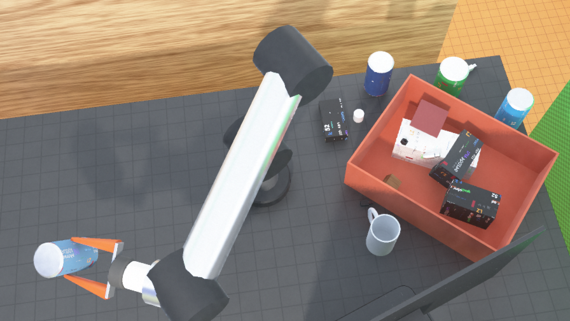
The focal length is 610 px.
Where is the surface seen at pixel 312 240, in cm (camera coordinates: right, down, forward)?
(6.7, 19.4, 147.8)

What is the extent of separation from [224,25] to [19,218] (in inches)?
33.79

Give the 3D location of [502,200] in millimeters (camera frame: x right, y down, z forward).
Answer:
(539, 99, 1508)

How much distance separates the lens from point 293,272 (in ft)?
4.739

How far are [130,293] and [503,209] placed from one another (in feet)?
3.035

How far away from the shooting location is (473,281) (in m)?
1.220

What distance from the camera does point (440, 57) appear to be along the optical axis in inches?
105.51

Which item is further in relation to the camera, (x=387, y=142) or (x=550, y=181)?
(x=550, y=181)

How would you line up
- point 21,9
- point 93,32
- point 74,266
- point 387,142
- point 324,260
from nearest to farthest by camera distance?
1. point 74,266
2. point 324,260
3. point 387,142
4. point 21,9
5. point 93,32

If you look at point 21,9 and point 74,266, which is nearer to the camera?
point 74,266

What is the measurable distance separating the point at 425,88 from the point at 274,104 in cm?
55.6

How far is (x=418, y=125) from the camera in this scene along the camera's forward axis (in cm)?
150.0

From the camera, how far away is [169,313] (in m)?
1.082

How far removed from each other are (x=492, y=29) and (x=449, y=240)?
5.297 ft

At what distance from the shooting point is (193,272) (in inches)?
42.92

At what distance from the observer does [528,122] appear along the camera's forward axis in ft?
8.306

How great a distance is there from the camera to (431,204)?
1507 mm
